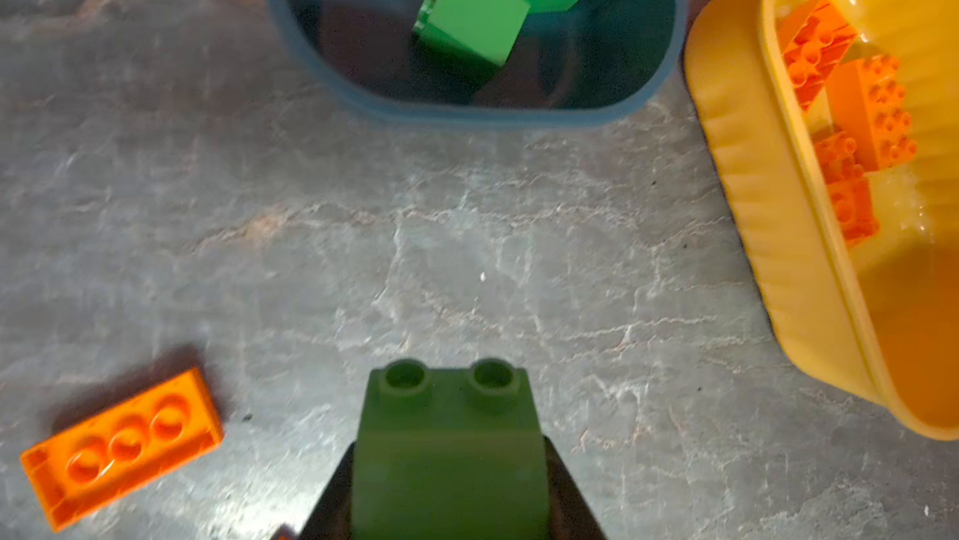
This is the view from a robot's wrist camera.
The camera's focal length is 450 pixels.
Input: Suppose the lens faces south horizontally: is the stray orange brick at (160, 430) more to the west or east of the image centre?
Output: East
Input: Moving straight at a fixed speed, which of the green lego at (450, 480) or the stray orange brick at (160, 430) would take the camera more seconds to touch?
Output: The stray orange brick
Input: If you sort the green lego at (450, 480) and the stray orange brick at (160, 430) by negative x ascending, which is at index 0, the stray orange brick at (160, 430) or the green lego at (450, 480)?
Output: The green lego
